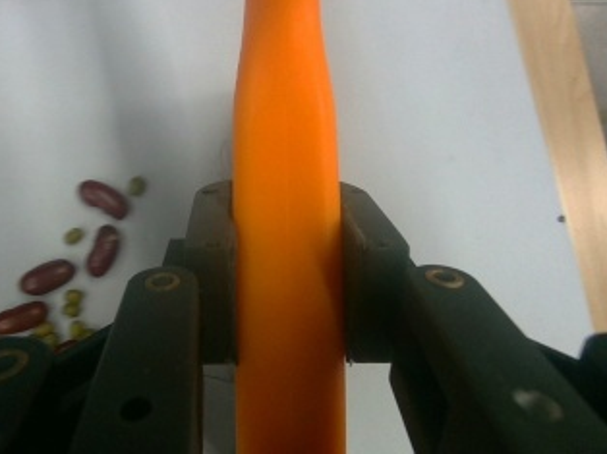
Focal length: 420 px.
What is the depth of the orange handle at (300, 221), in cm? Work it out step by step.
Actual size ≈ 1.7 cm
Edge pixels: (234, 222), (339, 221)
Apparent size = √((339 − 234)² + (222 − 221)²) = 105 px
Distance from the camera = focal length × actual size / apparent size = 420 × 1.7 / 105 = 6.8 cm
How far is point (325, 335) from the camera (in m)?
0.07
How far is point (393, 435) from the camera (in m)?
0.16
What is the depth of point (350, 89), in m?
0.17
